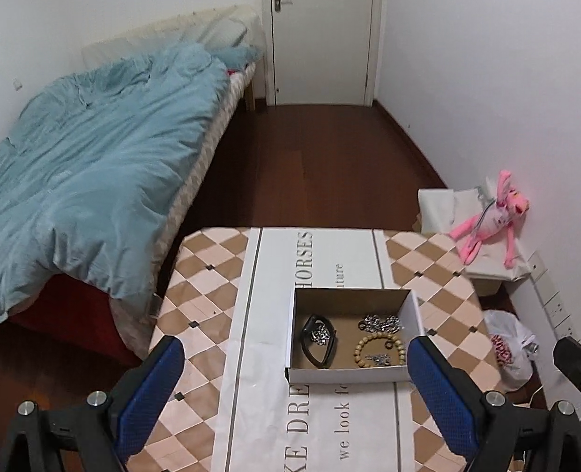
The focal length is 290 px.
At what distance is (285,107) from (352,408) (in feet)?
7.846

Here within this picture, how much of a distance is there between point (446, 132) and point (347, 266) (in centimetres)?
117.0

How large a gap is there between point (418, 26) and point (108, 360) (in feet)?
7.339

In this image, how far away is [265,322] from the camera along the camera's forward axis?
431 millimetres

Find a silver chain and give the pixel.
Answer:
[378, 323]

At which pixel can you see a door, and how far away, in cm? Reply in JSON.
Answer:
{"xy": [321, 17], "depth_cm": 175.7}

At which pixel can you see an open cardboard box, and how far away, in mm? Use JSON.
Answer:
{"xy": [346, 374], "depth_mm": 320}

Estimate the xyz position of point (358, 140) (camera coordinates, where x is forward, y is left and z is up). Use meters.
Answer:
(1.834, -0.457, 0.650)

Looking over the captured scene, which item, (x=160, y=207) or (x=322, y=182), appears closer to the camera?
(x=160, y=207)

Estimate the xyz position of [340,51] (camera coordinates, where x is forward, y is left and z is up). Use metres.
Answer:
(1.975, -0.402, 1.511)

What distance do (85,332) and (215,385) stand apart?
0.414 meters

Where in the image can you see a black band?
(319, 350)

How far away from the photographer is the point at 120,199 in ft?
1.491

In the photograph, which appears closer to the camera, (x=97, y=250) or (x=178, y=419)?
(x=178, y=419)

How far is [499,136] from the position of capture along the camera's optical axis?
0.841m

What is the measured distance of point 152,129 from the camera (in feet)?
2.282

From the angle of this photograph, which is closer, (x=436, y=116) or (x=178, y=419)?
(x=178, y=419)

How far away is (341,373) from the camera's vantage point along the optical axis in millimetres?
314

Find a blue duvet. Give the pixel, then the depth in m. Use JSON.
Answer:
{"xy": [71, 190], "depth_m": 0.426}

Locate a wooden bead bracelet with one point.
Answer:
(374, 346)

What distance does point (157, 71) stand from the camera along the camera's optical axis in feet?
4.598

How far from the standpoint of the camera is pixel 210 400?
1.113 ft

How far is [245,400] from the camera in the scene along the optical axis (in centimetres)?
34.1
